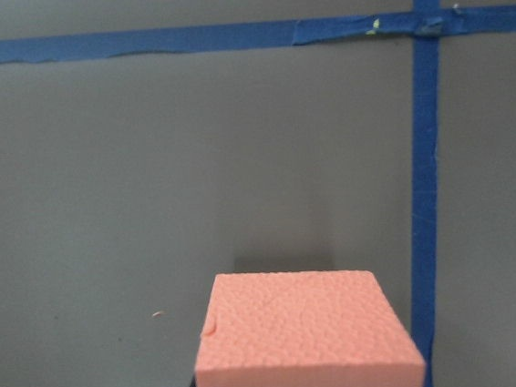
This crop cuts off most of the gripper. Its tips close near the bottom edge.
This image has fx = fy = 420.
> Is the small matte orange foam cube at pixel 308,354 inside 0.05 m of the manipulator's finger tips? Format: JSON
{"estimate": false}
